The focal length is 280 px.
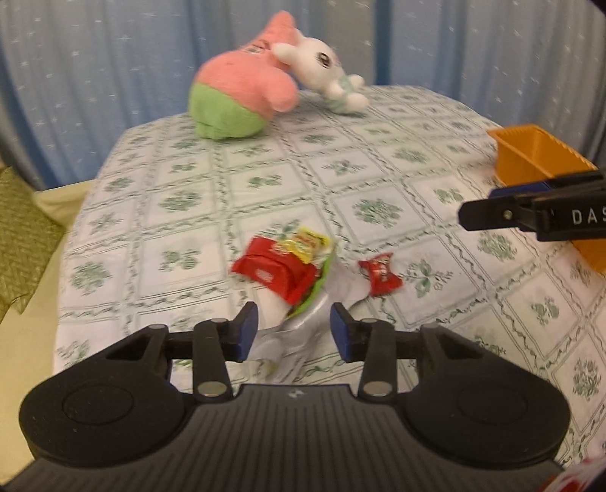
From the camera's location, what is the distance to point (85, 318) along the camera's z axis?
191 millimetres

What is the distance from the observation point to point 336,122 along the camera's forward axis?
17.16 inches

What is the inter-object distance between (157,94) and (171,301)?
700 millimetres

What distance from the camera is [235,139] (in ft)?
1.334

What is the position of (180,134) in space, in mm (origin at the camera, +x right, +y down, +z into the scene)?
(-202, -185, 445)

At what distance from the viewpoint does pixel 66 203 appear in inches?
28.50

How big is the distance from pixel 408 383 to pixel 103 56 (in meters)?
0.946

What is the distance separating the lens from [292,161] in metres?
0.347

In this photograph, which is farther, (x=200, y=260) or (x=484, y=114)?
(x=484, y=114)

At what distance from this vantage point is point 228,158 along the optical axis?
1.190 feet

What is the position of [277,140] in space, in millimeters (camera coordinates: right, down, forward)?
(-25, -143, 393)

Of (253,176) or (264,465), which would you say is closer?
(264,465)

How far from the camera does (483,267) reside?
21.7cm

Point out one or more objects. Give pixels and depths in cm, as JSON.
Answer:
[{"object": "small red candy", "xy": [380, 273], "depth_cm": 21.0}, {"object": "red packet", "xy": [274, 270], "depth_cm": 20.6}, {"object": "silver-and-green wrapper", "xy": [303, 322], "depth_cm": 17.3}]

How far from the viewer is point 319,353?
178mm

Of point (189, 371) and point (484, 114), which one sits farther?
point (484, 114)

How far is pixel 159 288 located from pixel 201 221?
0.276 feet

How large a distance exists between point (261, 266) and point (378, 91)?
0.573 metres
